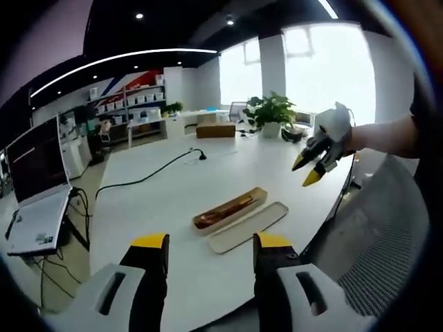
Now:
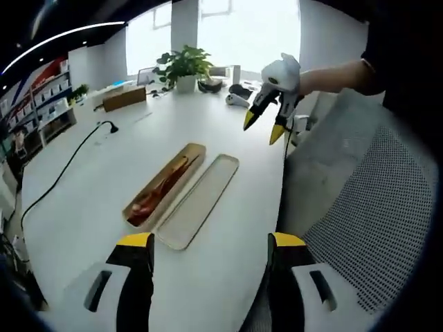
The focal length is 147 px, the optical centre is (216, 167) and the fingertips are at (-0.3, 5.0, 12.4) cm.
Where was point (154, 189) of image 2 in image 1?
[220, 211]
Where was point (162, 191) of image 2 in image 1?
[225, 214]
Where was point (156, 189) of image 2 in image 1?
[221, 212]
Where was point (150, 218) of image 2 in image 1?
[210, 227]
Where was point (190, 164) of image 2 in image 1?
[252, 203]
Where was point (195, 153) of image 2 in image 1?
[259, 196]
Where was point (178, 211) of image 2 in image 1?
[230, 230]
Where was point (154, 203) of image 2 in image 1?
[217, 219]
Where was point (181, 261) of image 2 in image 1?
[216, 260]
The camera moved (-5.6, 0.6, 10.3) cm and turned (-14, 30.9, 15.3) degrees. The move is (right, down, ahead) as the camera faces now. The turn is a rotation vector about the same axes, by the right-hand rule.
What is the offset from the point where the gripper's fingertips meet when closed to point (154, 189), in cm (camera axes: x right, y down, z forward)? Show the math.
Same point in image 1: (220, 211)
Lens distortion: too large to triangulate
Depth ≈ 24.9 cm
Right of the camera ≈ -11.4 cm
Down from the camera ≈ 4.0 cm
Offset = (right, down, depth) - fingertips = (-11.4, 4.0, 24.9) - (-0.3, 5.0, 12.4) = (-11.1, -1.0, 12.5) cm
Between the fingers? no
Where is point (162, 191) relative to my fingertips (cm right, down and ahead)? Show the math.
Same point in image 1: (225, 214)
Lens distortion: too large to triangulate
Depth ≈ 25.0 cm
Right of the camera ≈ -9.8 cm
Down from the camera ≈ 4.3 cm
Offset = (right, down, depth) - fingertips = (-9.8, 4.3, 25.0) - (-0.3, 5.0, 12.4) = (-9.5, -0.7, 12.6) cm
Between the fingers? no
